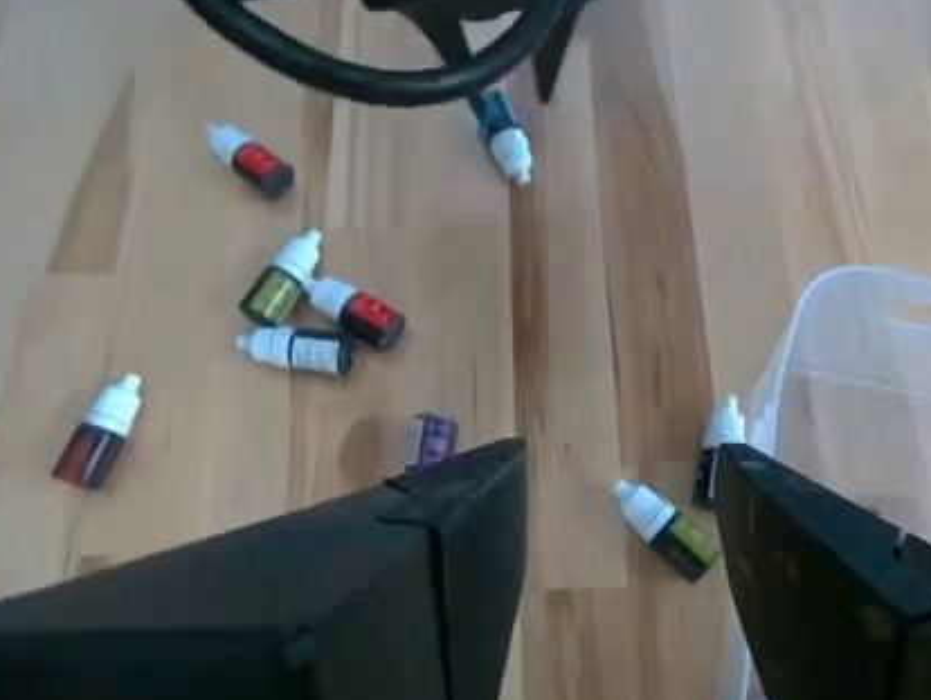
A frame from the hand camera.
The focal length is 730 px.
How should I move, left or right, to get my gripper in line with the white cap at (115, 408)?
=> left
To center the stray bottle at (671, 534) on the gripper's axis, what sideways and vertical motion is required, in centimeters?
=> 3.0 cm to the right; 11.0 cm down
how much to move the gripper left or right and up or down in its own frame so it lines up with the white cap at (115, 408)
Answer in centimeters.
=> 19.2 cm to the left; 7.0 cm down
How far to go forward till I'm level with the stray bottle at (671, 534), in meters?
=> 0.143 m
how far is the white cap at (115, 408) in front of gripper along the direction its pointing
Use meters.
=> 0.170 m
